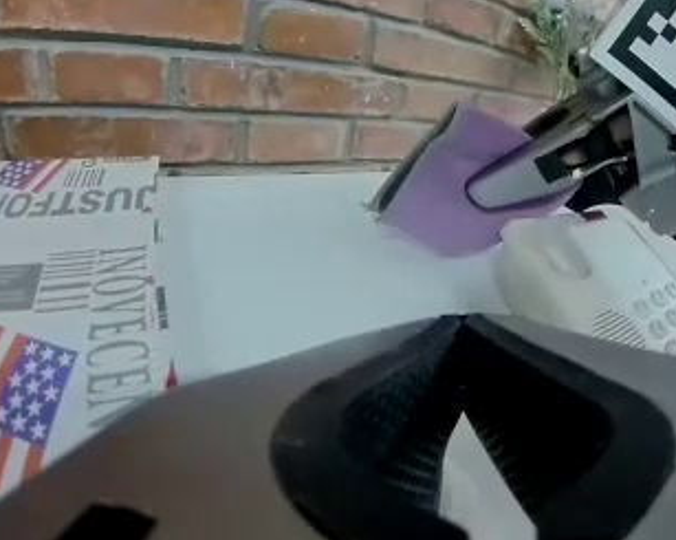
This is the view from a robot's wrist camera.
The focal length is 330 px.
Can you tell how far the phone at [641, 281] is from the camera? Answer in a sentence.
The phone at [641, 281] lies at roughly 19.7 cm from the camera.
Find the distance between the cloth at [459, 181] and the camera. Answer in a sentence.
The distance between the camera and the cloth at [459, 181] comes out to 21.9 cm.
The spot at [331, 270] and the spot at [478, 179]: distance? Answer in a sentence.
The spot at [331, 270] and the spot at [478, 179] are 13.5 cm apart.
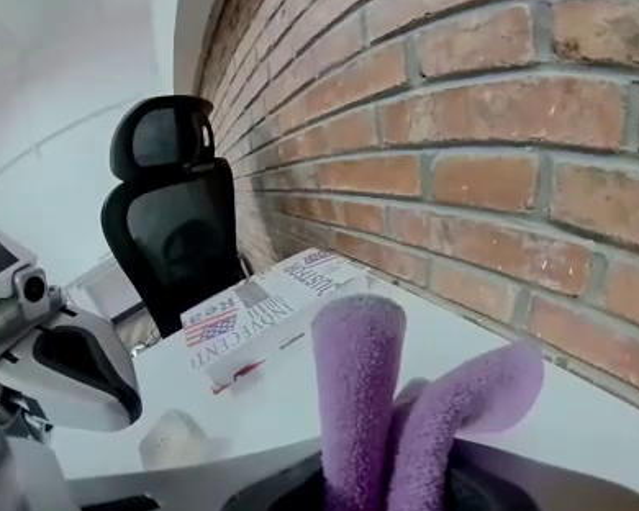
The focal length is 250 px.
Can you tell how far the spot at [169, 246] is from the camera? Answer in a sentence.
The spot at [169, 246] lies at roughly 56.3 cm from the camera.
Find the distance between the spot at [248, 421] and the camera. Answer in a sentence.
The distance between the camera and the spot at [248, 421] comes out to 20.7 cm.
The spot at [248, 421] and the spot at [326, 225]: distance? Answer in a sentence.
The spot at [248, 421] and the spot at [326, 225] are 36.5 cm apart.
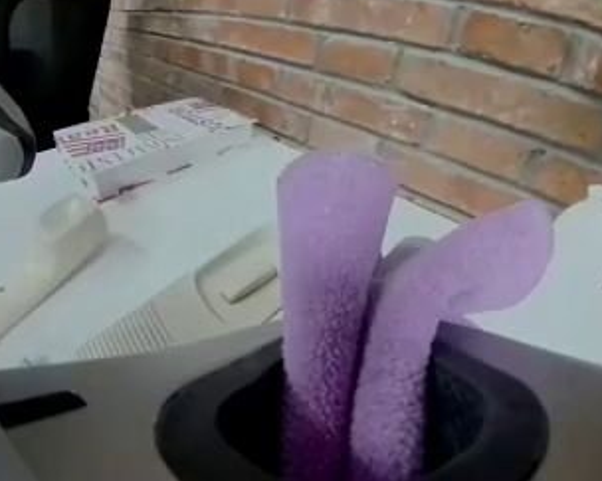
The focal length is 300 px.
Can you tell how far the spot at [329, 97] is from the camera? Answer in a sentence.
The spot at [329, 97] lies at roughly 37.1 cm from the camera.
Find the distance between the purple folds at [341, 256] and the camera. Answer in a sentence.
The distance between the camera and the purple folds at [341, 256] comes out to 8.1 cm.
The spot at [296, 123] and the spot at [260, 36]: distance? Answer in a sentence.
The spot at [296, 123] and the spot at [260, 36] are 15.4 cm apart.
